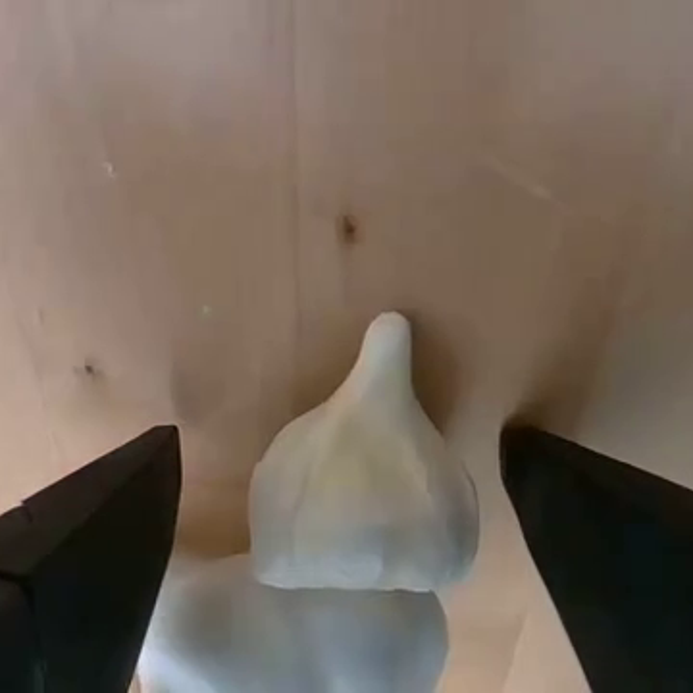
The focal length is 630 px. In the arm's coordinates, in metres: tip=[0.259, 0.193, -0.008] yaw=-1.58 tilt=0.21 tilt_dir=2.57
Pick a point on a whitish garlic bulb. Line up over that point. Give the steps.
Whitish garlic bulb: pixel (364, 495)
Going straight down, the gripper lands at: (355, 461)
Offset right in the picture ≈ 0.002 m
Offset up in the picture ≈ 0.012 m, after correcting for the viewing angle (in raw pixels, the point is below the landing spot)
Picture right, in the arm's axes = (cos(yaw), sin(yaw)) = (cos(-1.58), sin(-1.58)) = (-0.009, -1.000)
Picture up, in the arm's axes = (-sin(yaw), cos(yaw)) = (1.000, -0.009)
Move = offset right × picture right + offset up × picture up = 0.002 × (-0.009, -1.000) + 0.012 × (1.000, -0.009) = (0.012, -0.002) m
Target = tip + move = (0.259, 0.193) + (0.012, -0.002) = (0.271, 0.191) m
Distance to move = √(0.012² + (-0.002)²) = 0.012 m
Lined up before the move (within 0.02 m)? 0.012 < 0.02, so yes
